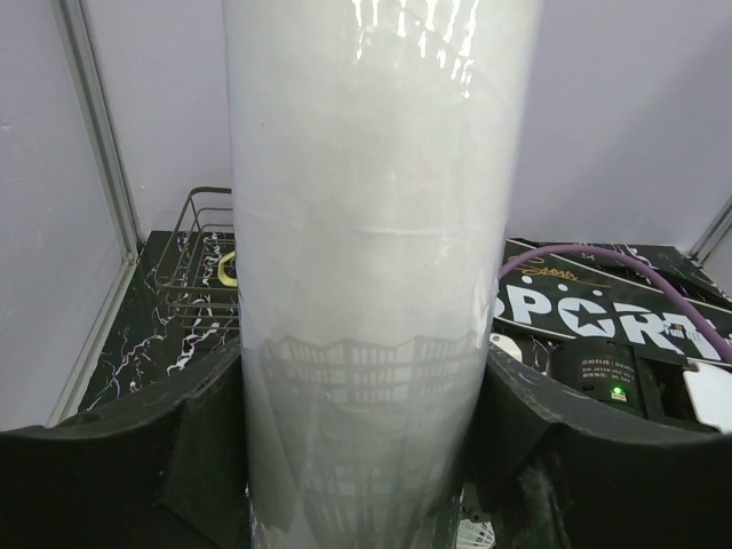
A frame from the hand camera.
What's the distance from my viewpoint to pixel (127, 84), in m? Its depth is about 0.640 meters.
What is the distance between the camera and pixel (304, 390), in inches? I'd estimate 3.5 inches.
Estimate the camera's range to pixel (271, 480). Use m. 0.102 meters.
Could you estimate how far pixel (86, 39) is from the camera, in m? I'd say 0.588 meters.
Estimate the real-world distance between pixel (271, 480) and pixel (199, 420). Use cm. Around 3.1 centimeters.
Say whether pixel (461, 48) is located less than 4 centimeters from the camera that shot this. No
